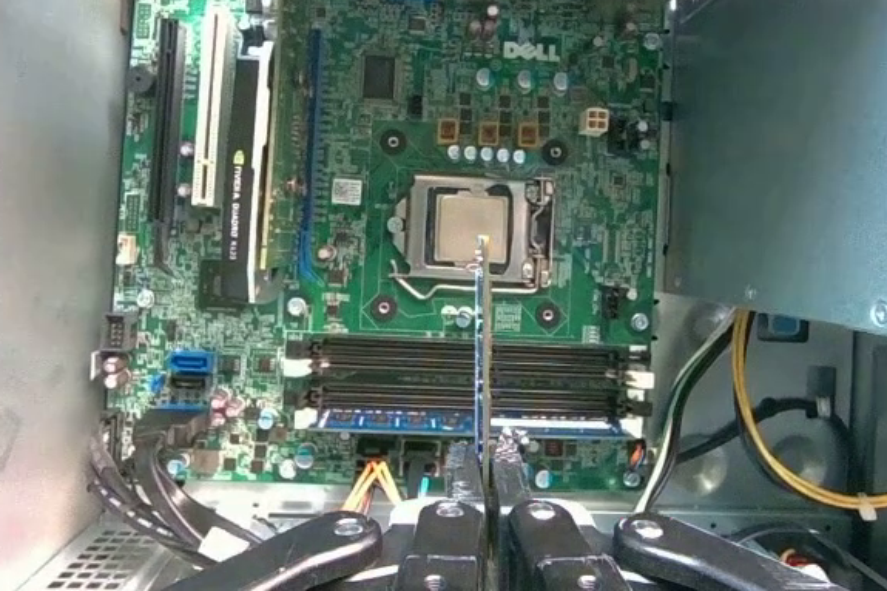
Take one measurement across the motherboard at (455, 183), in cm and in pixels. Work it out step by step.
Physical span: about 24.3 cm
Opposite edges: (122, 165), (655, 194)
Span in the image = sqrt((655 - 122)^2 + (194 - 165)^2) = 534 px
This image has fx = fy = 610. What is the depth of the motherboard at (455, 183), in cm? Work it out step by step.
Distance = focal length * physical span / span in the image = 610 * 24.3 / 534 = 27.8 cm
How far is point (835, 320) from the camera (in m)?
0.176
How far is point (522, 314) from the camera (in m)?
0.281
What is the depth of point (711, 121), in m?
0.258
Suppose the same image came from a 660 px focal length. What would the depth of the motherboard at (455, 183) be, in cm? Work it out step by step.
Distance = focal length * physical span / span in the image = 660 * 24.3 / 534 = 30.0 cm
